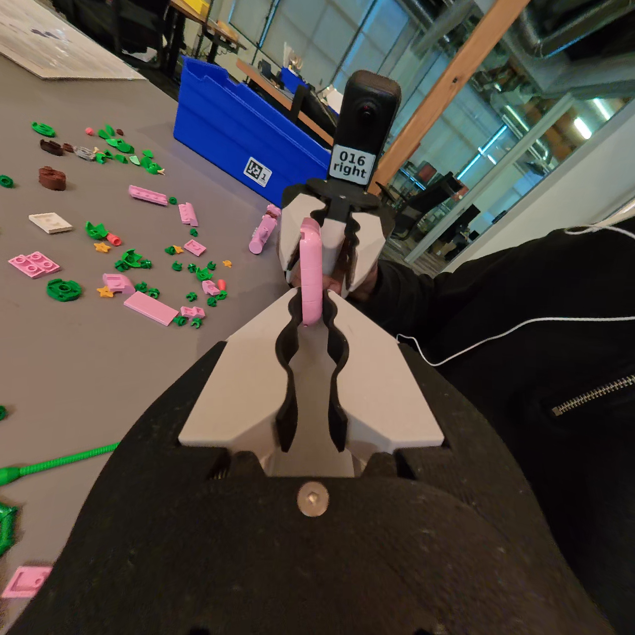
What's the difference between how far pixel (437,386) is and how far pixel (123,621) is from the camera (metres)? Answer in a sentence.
From the viewpoint, pixel (437,386) is farther than pixel (123,621) by approximately 0.04 m.

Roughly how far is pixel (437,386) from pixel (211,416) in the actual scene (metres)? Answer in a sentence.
Pixel (211,416) lies at a distance from pixel (437,386) of about 0.06 m.

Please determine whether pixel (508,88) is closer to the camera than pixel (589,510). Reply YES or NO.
NO.

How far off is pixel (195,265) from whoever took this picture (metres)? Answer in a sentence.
The camera is separated from pixel (195,265) by 0.26 m.

